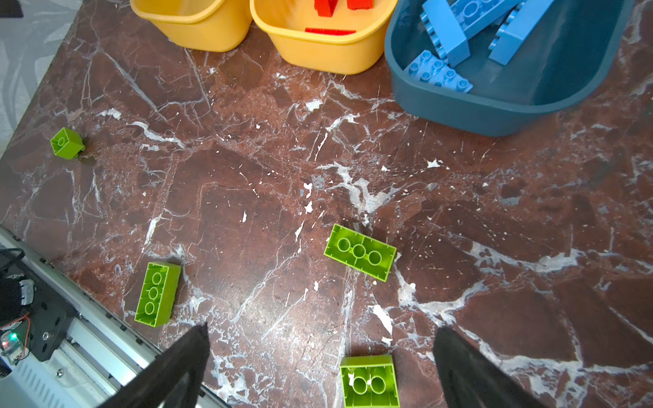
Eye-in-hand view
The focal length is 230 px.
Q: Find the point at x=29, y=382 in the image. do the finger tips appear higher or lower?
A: higher
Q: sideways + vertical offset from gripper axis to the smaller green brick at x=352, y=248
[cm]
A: 3.6 centimetres right and 5.0 centimetres down
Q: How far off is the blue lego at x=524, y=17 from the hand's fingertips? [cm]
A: 31.6 centimetres
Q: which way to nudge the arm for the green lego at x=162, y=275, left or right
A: left
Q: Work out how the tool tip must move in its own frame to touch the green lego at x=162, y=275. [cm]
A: 18.4 centimetres left, 10.7 centimetres down and 15.2 centimetres forward
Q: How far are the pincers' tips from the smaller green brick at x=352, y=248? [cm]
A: 13.7 centimetres
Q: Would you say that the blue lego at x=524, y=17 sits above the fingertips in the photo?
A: yes
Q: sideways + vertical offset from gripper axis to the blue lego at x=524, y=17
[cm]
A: 19.8 centimetres right and 13.8 centimetres up
